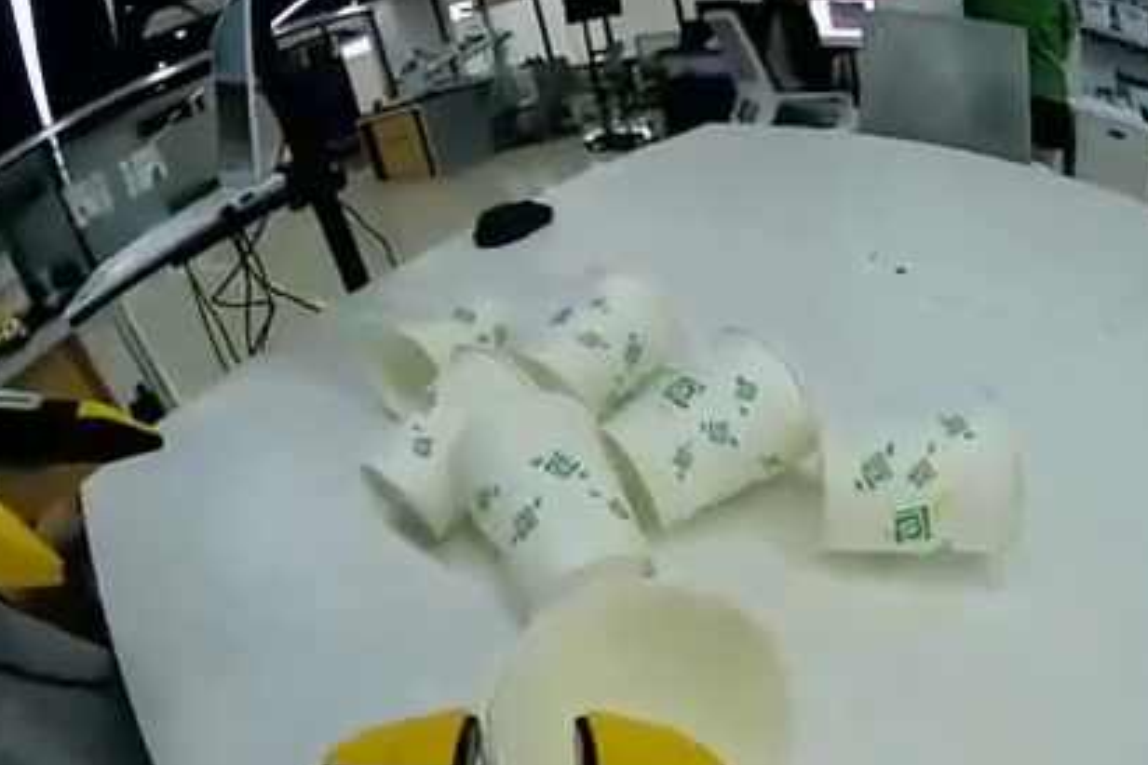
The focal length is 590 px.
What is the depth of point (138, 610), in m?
0.301
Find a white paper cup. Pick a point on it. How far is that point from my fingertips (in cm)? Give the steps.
Where the fingertips would meet: at (570, 663), depth ≈ 12.8 cm
White paper cup: at (551, 509), depth ≈ 21.6 cm
Ahead = object depth - fingertip depth = 21.6 - 12.8 = 8.8 cm
Right of the fingertips ≈ 0.0 cm
Down from the fingertips ≈ -2.4 cm
Total distance = sqrt(ahead^2 + right^2 + down^2) = sqrt(8.8^2 + 0.0^2 + (-2.4)^2) = 9.1 cm
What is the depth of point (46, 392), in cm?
132.9
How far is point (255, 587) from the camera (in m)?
0.297
